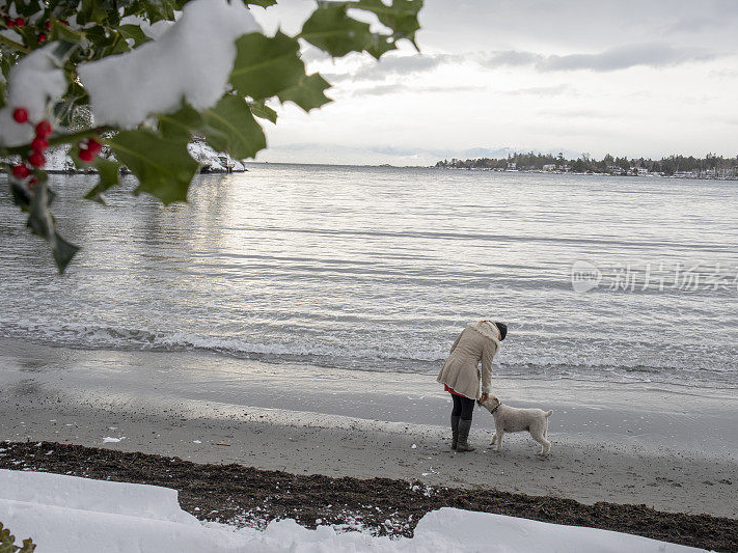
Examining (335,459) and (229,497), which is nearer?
(229,497)

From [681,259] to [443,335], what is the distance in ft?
61.7

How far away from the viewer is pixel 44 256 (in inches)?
890

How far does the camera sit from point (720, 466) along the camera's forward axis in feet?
27.0

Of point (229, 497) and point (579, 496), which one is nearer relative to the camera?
point (229, 497)

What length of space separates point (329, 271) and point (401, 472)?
14.6 m

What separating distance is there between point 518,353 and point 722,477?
17.6 ft

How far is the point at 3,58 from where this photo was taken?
4.87 feet

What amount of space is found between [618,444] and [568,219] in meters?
41.4

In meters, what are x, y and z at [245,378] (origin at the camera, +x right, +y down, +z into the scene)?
(-2.27, 1.87, 11.04)

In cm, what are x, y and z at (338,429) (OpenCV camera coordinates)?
(-45, 227, 890)

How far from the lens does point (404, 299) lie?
1756 centimetres

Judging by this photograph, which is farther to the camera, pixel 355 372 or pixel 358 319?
pixel 358 319

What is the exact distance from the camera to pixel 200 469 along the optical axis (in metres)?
6.74

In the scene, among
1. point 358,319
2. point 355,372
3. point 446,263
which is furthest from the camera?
point 446,263

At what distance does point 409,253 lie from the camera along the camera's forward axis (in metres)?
26.7

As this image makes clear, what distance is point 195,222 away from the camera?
37.2 meters

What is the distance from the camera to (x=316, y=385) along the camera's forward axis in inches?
424

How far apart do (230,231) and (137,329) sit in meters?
19.3

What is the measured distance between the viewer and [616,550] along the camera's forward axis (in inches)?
158

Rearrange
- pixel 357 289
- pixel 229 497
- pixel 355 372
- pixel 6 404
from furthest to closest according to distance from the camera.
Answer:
1. pixel 357 289
2. pixel 355 372
3. pixel 6 404
4. pixel 229 497

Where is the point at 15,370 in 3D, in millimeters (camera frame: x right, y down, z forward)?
(-6322, 1689, 10859)

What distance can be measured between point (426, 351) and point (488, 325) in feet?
14.7
